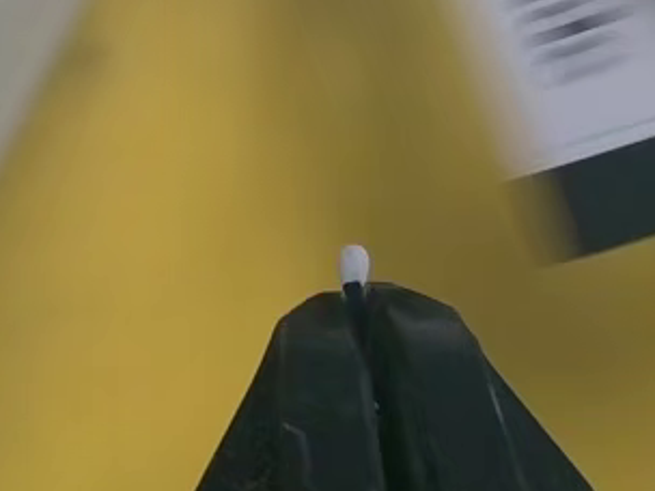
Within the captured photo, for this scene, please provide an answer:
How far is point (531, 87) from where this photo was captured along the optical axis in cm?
10.5

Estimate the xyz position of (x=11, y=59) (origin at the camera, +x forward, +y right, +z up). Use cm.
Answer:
(17.5, -6.7, 4.0)

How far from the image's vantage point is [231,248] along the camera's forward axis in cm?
16.5

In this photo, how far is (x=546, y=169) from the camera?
0.338 ft

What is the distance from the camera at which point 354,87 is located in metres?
0.193

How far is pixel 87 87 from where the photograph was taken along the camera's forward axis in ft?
0.561

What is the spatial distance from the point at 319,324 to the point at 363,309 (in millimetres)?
10

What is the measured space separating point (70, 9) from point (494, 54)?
11.5 centimetres

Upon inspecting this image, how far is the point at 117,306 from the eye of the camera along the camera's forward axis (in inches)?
5.98

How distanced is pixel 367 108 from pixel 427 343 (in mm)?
122

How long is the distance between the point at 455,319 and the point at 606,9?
1.83 inches

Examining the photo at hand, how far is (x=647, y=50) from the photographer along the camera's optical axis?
101 millimetres

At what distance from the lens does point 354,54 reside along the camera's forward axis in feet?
0.650

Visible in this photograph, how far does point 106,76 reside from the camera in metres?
0.173

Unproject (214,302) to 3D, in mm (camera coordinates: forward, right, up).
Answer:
(159, -21, -11)

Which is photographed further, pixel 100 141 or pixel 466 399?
pixel 100 141

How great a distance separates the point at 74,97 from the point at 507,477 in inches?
5.18

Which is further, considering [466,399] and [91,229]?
[91,229]

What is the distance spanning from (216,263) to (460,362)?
0.094 m

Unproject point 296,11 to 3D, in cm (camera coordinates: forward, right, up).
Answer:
(19.9, -0.7, 5.6)
